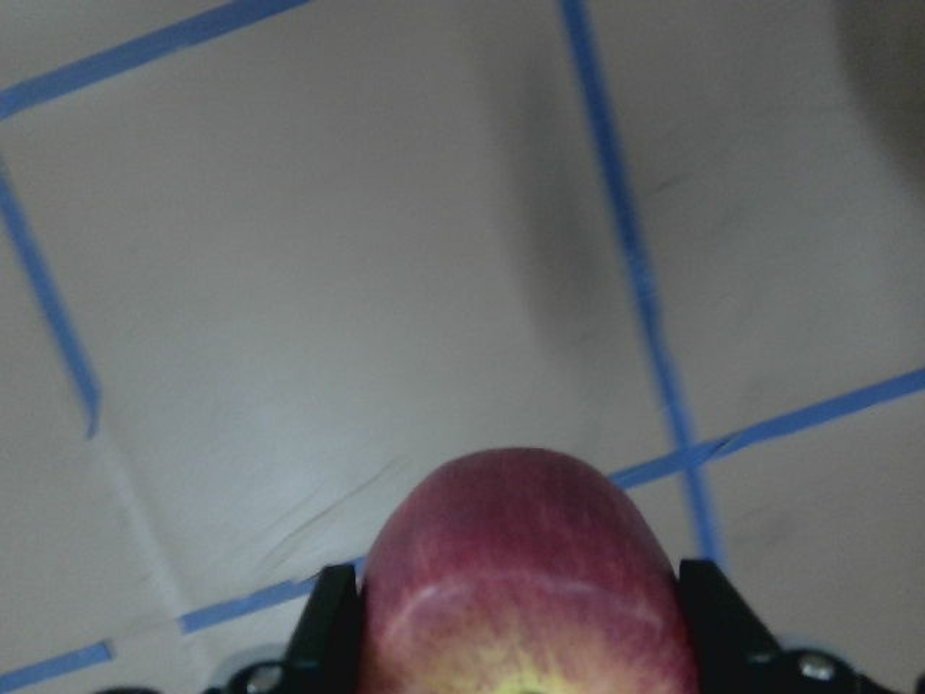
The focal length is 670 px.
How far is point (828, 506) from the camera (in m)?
0.314
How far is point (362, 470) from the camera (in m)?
0.305
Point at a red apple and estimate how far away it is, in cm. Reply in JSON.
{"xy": [518, 577], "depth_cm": 12.5}
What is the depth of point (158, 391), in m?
0.295
